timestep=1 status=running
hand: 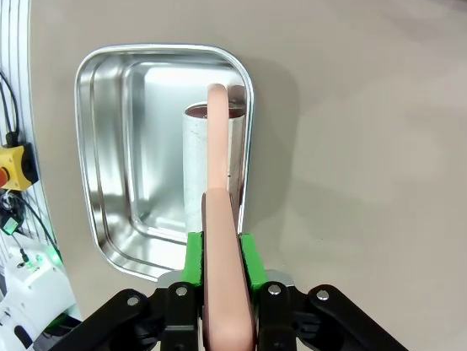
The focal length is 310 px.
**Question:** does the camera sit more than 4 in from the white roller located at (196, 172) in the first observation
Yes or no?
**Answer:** Yes.

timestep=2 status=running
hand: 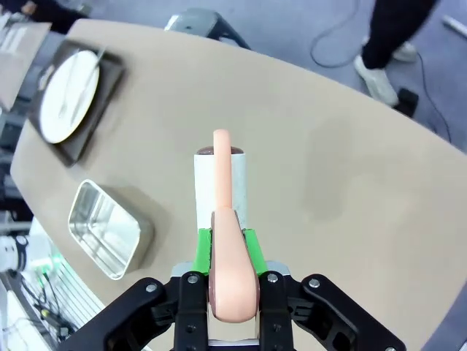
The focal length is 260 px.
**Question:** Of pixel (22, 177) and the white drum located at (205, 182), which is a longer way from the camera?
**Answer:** Pixel (22, 177).

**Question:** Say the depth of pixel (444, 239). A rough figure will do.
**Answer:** Approximately 12 in.

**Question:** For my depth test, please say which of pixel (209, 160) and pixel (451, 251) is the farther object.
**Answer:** Pixel (451, 251).

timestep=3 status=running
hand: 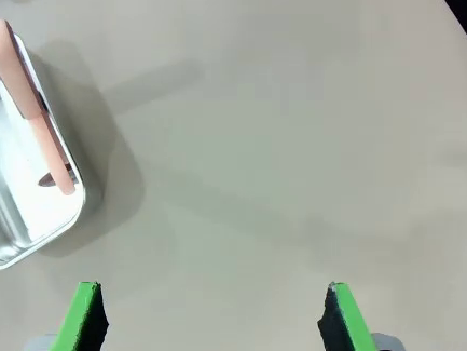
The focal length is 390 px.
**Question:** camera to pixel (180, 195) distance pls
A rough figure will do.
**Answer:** Approximately 13 in.

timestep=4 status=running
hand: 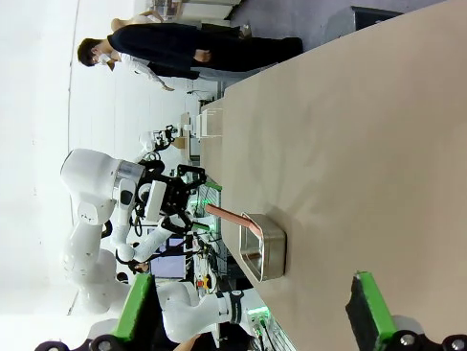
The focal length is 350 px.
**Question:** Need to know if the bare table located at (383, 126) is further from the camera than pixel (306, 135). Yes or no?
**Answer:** No.

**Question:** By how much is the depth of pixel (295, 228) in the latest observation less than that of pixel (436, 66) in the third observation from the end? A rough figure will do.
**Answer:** 14 in.

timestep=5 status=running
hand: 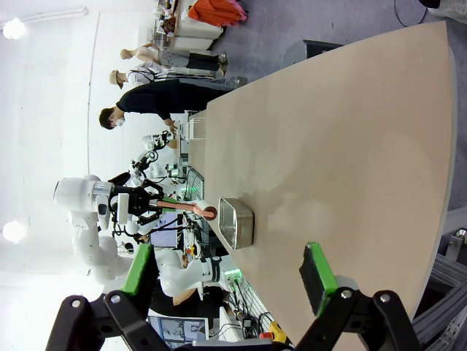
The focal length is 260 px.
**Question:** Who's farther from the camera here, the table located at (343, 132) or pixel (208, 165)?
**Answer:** Pixel (208, 165).

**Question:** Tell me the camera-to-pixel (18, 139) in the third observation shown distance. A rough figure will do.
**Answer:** Approximately 13 in.

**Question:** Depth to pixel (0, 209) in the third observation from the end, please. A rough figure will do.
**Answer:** Approximately 13 in.

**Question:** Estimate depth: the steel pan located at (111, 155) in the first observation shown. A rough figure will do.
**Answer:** Approximately 10 in.

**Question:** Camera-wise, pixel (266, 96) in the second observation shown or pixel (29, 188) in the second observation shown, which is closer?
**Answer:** Pixel (266, 96) in the second observation shown.

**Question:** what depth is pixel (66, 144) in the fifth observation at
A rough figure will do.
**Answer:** Approximately 165 in.

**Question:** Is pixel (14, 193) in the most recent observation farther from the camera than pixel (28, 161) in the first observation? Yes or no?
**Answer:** Yes.

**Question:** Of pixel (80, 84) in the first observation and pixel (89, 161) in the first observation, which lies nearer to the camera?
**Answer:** Pixel (80, 84) in the first observation.

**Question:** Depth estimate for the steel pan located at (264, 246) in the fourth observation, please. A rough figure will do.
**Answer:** Approximately 27 in.

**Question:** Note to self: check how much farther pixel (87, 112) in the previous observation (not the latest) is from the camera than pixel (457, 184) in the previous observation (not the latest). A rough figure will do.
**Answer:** Approximately 171 in.

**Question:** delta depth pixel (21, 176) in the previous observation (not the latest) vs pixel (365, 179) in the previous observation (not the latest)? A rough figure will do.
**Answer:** Approximately 157 in.

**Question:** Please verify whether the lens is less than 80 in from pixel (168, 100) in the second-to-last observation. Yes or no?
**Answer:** No.

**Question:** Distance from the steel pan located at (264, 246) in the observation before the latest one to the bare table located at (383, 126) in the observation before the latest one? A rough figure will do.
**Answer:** Approximately 15 in.

